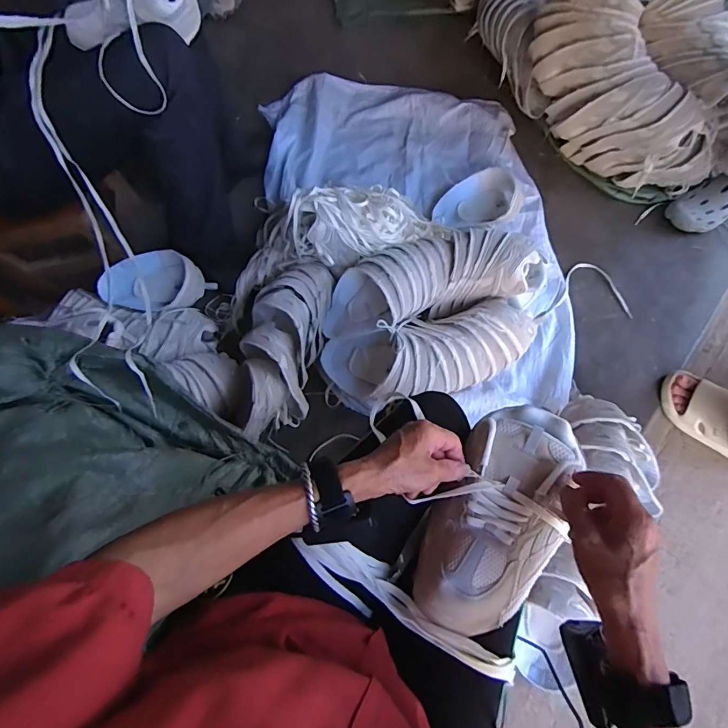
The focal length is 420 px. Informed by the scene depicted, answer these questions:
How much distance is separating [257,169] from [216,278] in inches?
17.49

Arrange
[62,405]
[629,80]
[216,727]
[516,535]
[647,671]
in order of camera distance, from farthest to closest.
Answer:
[629,80] → [62,405] → [516,535] → [647,671] → [216,727]

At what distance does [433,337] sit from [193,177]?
0.641 m

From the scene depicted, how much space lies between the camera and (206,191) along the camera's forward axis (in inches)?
36.71

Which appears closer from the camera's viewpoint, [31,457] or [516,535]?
[516,535]

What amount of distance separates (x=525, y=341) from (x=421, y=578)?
1.986ft

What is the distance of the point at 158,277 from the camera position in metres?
1.081

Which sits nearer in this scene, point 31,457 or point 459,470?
point 459,470

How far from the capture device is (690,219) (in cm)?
106.9

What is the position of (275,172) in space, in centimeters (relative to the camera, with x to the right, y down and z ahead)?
(-27.7, -59.9, 130.7)

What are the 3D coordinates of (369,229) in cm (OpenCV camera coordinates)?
(1.1, -30.1, 93.3)

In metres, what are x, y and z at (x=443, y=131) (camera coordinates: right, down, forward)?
(0.244, -0.713, 1.279)

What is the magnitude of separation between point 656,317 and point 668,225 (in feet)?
0.911

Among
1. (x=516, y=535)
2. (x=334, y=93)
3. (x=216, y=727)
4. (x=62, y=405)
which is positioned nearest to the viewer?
(x=216, y=727)

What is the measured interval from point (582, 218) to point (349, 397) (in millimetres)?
805

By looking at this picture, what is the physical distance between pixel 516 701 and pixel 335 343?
2.685 ft

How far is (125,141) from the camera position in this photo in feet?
2.836

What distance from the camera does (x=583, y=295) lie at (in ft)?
3.499

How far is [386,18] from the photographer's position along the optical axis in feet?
5.078

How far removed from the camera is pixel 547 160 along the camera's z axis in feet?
3.963

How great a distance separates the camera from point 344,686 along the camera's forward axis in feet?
1.105

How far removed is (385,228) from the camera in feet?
3.108

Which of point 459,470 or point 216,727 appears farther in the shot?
point 459,470
